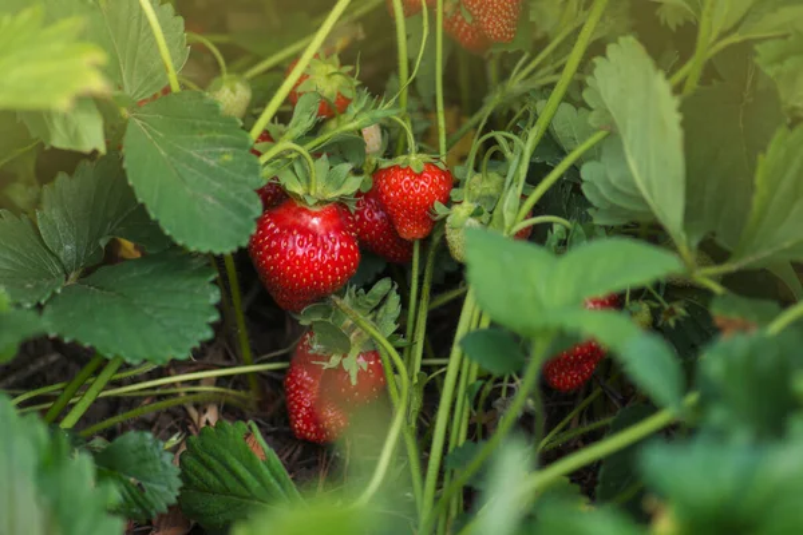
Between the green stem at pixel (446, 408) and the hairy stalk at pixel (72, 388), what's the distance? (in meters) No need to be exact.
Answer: 0.13 meters
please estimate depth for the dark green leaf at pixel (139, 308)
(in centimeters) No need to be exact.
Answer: 42 centimeters
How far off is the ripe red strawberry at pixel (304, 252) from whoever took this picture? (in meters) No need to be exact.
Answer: 0.47 meters
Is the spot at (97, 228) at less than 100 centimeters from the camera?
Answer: yes
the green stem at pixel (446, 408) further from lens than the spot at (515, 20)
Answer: no
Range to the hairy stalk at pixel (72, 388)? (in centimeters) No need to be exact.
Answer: 47 centimeters
